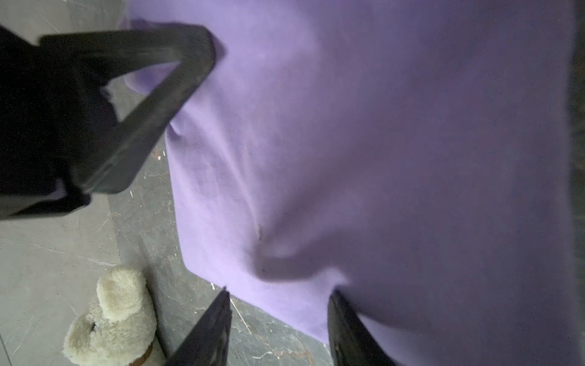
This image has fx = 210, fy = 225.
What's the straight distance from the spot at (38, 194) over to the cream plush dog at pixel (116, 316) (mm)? 295
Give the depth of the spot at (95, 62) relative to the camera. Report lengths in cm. 9.7
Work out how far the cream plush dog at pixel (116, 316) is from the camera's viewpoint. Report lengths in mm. 289
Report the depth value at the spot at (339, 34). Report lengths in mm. 65
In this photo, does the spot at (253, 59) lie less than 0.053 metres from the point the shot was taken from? nope
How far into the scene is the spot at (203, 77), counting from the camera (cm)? 8.8
